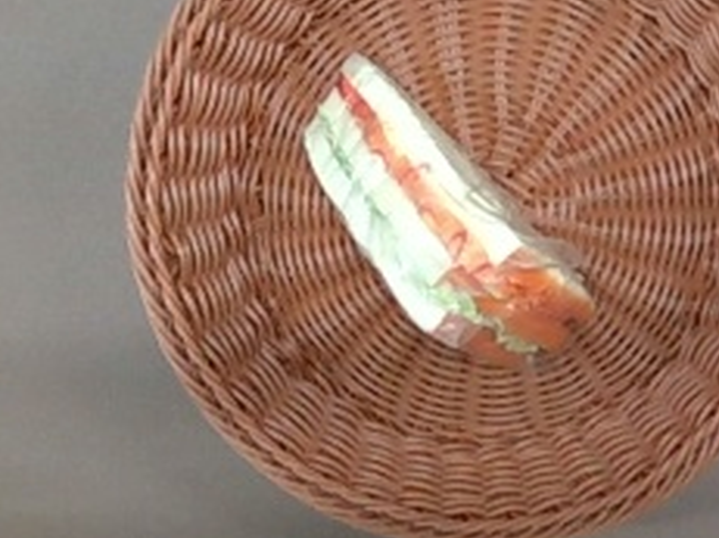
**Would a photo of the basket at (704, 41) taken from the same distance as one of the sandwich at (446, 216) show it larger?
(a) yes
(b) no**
a

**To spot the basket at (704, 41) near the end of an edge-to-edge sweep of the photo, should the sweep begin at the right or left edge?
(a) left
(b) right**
a

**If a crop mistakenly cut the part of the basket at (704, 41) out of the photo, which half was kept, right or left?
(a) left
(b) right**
a

